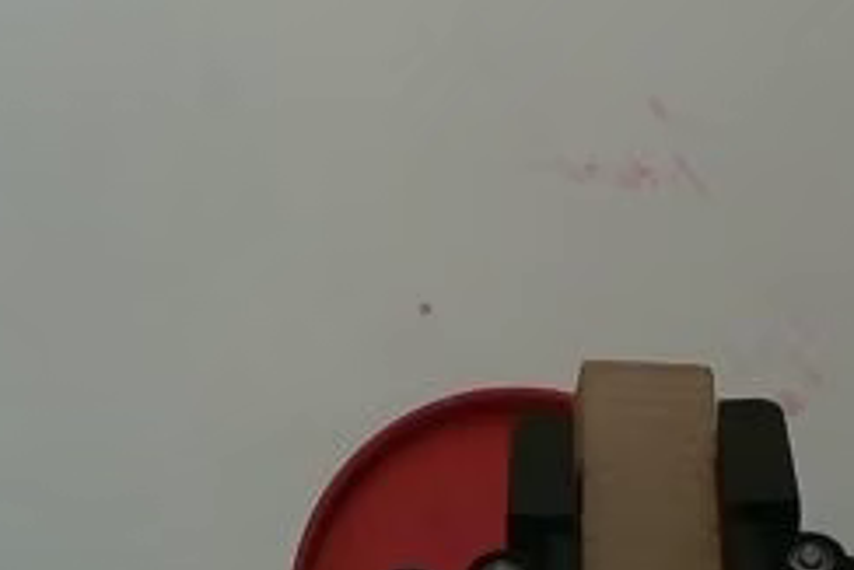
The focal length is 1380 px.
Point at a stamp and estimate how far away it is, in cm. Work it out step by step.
Position in the image: (645, 533)
Edge pixels: (582, 547), (722, 547)
Size in the image = 722 - 582 = 140 px
Real size ≈ 1.6 cm
Distance from the camera = focal length * real size / size in the image = 1380 * 1.6 / 140 = 15.8 cm
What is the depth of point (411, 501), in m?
0.201
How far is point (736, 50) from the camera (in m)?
0.282
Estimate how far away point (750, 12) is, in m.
0.289
